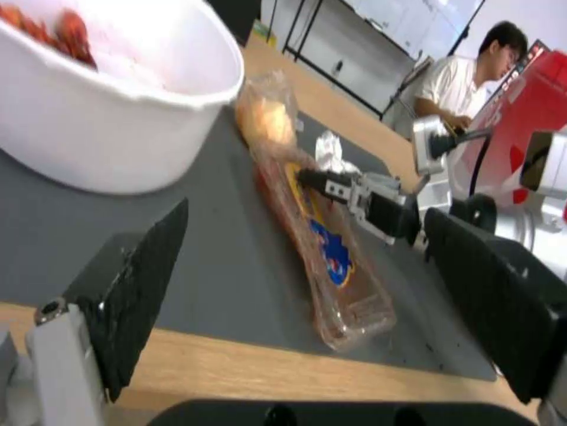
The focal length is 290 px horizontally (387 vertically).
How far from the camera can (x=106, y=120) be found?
0.180 meters

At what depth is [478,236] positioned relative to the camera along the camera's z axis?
9.0 cm

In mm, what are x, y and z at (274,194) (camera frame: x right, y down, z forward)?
(-8, -16, 309)

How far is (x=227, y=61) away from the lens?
291mm

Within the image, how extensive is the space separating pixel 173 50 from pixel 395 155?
1.940ft

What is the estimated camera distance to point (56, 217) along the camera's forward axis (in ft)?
0.665

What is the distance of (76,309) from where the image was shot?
7.0 cm

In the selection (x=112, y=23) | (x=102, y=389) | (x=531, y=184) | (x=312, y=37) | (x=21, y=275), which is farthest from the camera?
(x=312, y=37)

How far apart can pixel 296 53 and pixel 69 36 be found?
2823mm

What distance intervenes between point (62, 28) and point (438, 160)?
368 millimetres

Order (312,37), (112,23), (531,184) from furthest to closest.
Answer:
(312,37) → (112,23) → (531,184)

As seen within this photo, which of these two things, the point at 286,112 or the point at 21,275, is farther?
the point at 286,112

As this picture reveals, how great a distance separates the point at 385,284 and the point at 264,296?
0.192m

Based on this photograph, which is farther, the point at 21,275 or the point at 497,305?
the point at 21,275

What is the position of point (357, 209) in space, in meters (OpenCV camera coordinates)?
(0.076, -0.004, 0.291)

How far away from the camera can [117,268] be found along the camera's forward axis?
79 mm

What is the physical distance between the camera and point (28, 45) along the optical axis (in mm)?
143

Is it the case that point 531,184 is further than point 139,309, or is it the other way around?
point 531,184

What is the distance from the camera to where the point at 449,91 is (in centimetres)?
197.6

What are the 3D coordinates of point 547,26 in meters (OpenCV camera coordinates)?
(2.736, -1.448, 2.937)

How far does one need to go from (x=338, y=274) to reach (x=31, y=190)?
0.252 m

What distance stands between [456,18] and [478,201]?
3374mm

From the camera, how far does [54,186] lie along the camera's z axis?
21.3 cm
